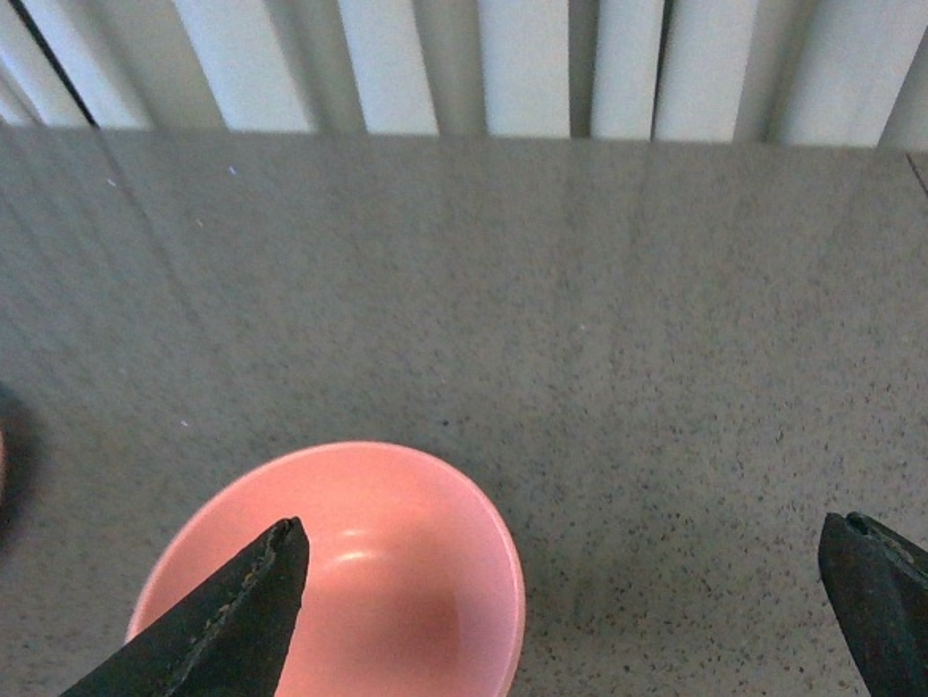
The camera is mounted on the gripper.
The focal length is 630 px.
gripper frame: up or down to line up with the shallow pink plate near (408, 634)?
You'd move down.
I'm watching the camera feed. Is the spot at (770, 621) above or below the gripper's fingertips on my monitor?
The spot at (770, 621) appears below the gripper's fingertips in the photo.
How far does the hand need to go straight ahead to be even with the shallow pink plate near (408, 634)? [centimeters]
10.2 centimeters more.
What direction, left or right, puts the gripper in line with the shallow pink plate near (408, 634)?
Easy: left.
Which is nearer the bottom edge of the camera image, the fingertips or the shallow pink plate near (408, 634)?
The shallow pink plate near (408, 634) is closer to the bottom edge than the fingertips.
